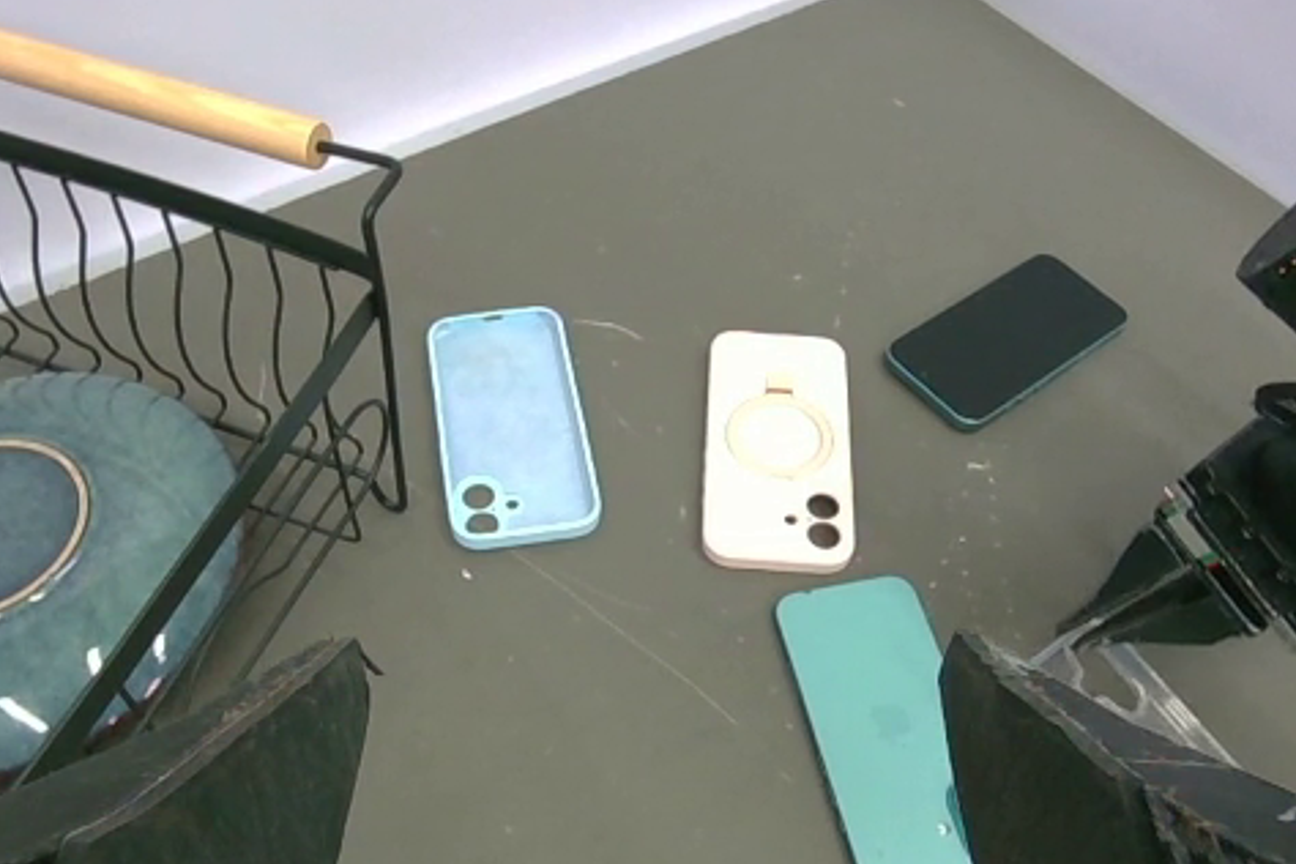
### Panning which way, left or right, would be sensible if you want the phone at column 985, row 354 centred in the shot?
Right.

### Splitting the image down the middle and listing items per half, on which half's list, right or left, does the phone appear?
Right.

